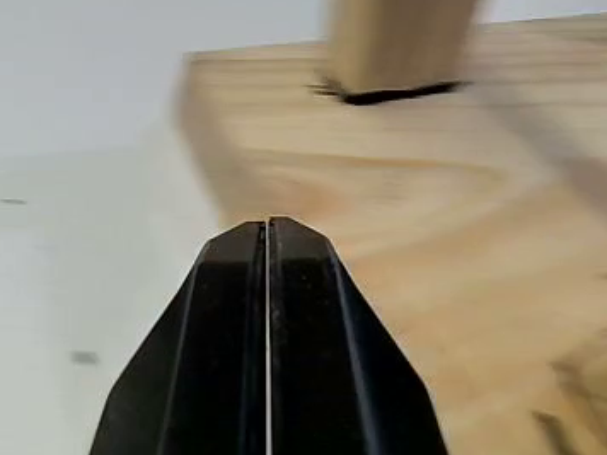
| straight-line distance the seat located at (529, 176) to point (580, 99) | 5.7 cm. |
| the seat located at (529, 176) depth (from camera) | 15.0 cm. |
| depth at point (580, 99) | 18.5 cm. |
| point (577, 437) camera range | 10.6 cm. |
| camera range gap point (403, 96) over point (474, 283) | 4.0 cm. |
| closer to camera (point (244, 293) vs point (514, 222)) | Point (244, 293). |
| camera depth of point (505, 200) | 14.2 cm. |
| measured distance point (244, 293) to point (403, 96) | 11.1 cm. |
